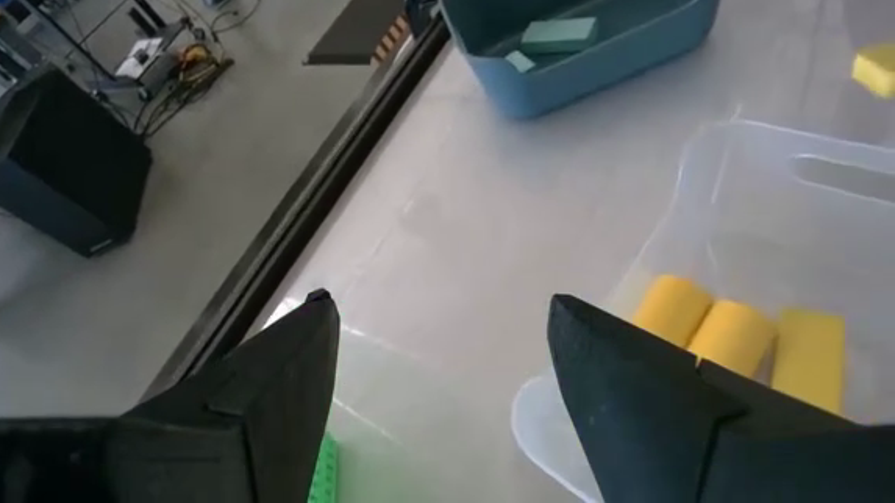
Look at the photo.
The yellow block near x=806, y=378 sits 0.22m from the gripper's fingertips.
In this image, the green block near x=559, y=35 sits on the gripper's right.
The gripper's vertical error to the green block near x=559, y=35, expressed in its own frame, is 0.06m up.
